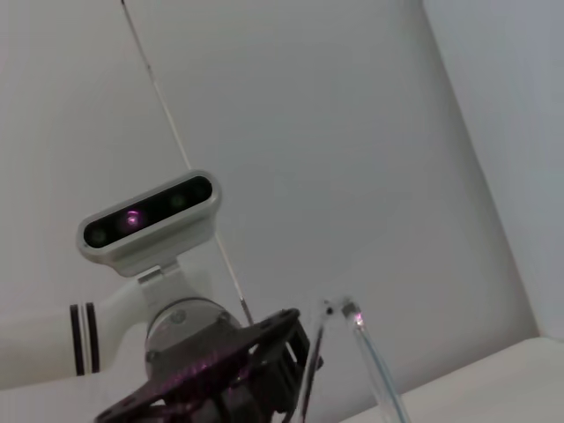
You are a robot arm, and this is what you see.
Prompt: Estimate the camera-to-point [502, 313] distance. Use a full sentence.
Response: The range from the camera to point [502, 313] is 81.0 cm.

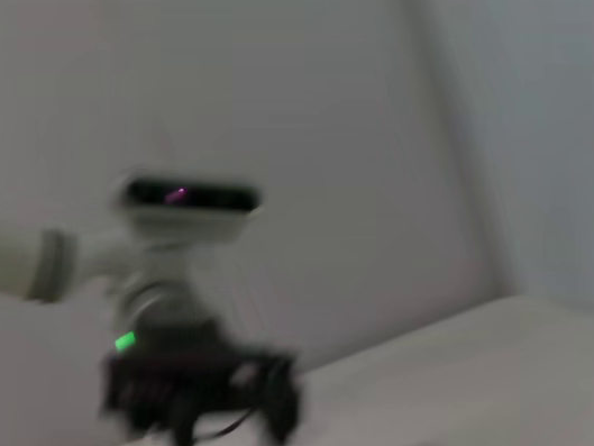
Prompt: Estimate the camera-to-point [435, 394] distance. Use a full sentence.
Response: The range from the camera to point [435, 394] is 67.2 cm.

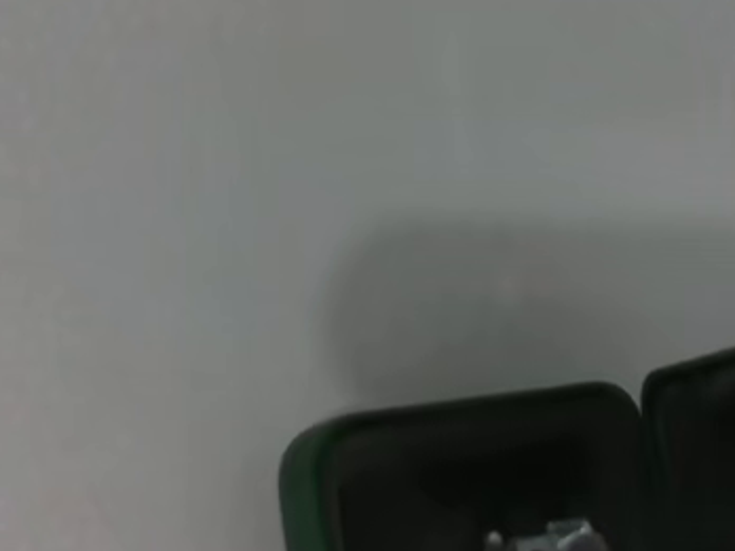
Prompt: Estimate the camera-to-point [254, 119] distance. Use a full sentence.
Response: The range from the camera to point [254, 119] is 22.9 cm.

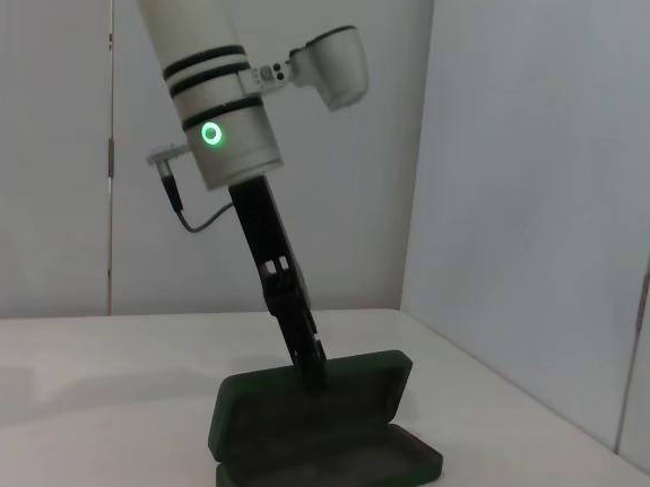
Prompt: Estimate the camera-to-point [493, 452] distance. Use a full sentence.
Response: The range from the camera to point [493, 452] is 57.3 cm.

